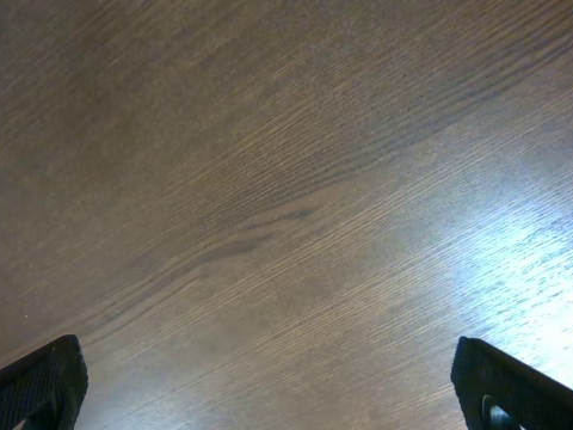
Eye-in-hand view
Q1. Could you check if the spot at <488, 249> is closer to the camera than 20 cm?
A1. nope

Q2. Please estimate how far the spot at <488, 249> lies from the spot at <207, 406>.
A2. Somewhere around 263 mm.

